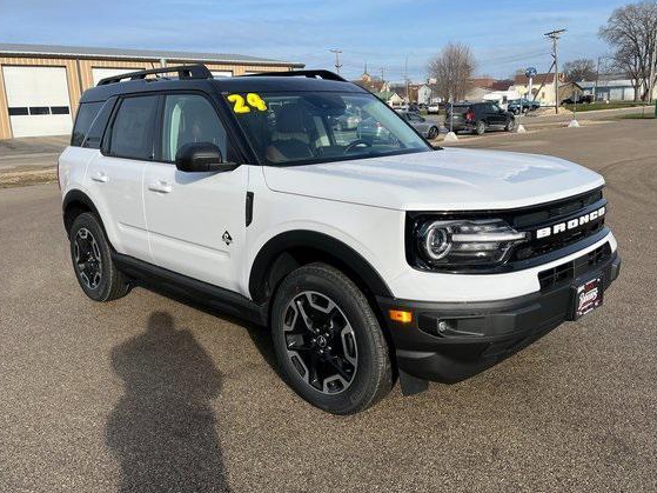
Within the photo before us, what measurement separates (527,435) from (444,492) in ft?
2.18

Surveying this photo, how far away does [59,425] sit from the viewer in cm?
342

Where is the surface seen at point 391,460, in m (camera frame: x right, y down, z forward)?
(0.31, 1.03, 3.00)

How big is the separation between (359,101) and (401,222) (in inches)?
80.1

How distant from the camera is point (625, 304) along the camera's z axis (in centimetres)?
504

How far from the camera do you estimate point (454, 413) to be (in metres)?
3.42

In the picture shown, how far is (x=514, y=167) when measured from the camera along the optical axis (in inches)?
141

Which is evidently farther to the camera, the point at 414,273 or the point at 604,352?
the point at 604,352

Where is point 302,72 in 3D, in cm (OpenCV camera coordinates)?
(-21, -142, 504)

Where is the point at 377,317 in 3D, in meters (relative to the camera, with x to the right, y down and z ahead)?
(0.25, 0.35, 3.12)

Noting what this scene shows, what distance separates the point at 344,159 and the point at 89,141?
8.75 feet

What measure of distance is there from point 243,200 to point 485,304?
1.55 metres

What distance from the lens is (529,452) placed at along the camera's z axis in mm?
3029

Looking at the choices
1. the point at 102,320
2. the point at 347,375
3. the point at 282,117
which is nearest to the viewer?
the point at 347,375

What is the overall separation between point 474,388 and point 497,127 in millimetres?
33497

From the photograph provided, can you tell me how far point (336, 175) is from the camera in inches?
129

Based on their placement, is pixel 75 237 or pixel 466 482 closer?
pixel 466 482

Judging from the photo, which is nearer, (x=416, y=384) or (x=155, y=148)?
(x=416, y=384)

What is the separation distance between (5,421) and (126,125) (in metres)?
2.41

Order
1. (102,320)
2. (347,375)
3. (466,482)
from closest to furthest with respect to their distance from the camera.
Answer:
(466,482)
(347,375)
(102,320)

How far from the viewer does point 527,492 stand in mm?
2726

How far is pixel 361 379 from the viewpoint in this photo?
10.5 feet

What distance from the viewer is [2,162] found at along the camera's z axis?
24.6 metres
